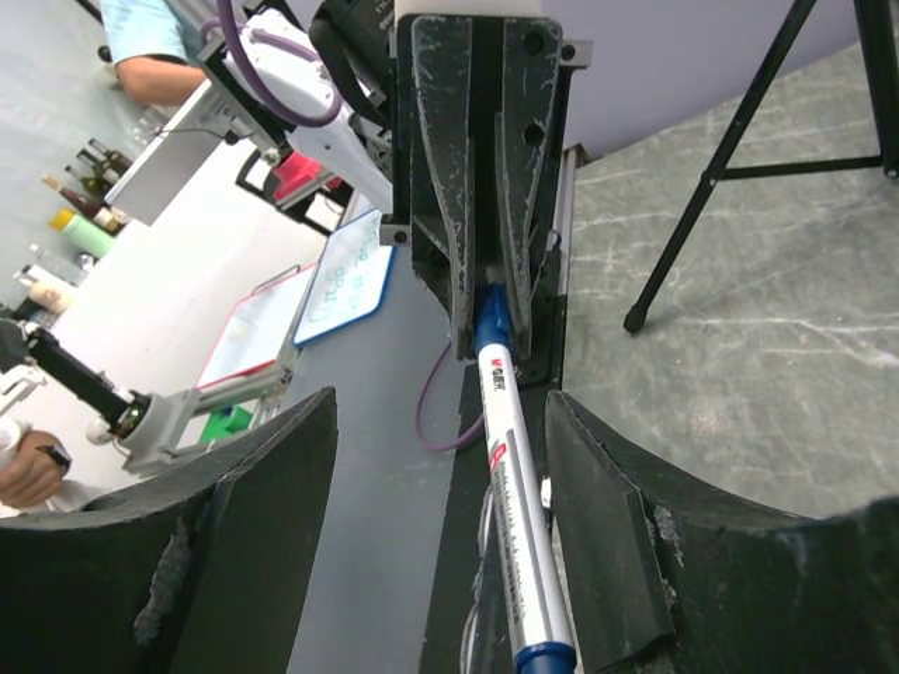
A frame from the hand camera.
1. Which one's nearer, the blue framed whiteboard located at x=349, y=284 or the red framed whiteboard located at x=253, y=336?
the blue framed whiteboard
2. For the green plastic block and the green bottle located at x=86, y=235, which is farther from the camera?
the green bottle
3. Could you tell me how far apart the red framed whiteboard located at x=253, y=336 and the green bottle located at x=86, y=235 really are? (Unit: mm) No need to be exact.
1382 millimetres
